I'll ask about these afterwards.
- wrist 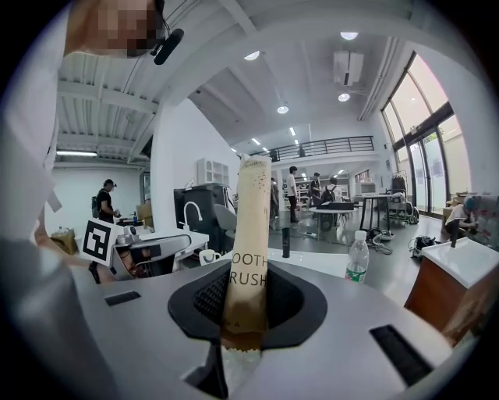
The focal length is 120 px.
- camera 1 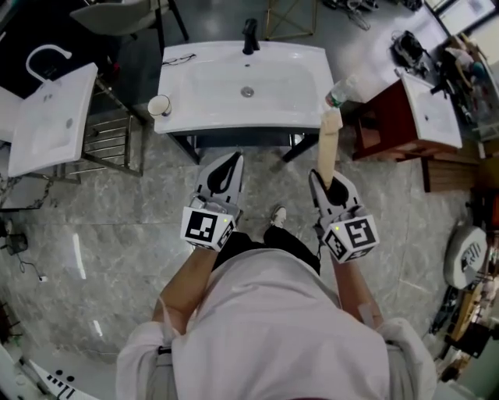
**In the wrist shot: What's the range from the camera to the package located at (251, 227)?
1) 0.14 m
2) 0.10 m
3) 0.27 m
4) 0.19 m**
2) 0.10 m

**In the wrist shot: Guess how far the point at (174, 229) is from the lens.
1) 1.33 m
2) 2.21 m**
1) 1.33 m

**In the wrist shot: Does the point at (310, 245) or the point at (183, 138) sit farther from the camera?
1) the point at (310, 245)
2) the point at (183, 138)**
2) the point at (183, 138)

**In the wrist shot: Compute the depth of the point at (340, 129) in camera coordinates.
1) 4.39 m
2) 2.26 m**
1) 4.39 m

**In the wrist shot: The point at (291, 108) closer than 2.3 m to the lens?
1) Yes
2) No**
2) No

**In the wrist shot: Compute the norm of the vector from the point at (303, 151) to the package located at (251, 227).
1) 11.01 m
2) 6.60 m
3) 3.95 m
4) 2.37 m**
2) 6.60 m

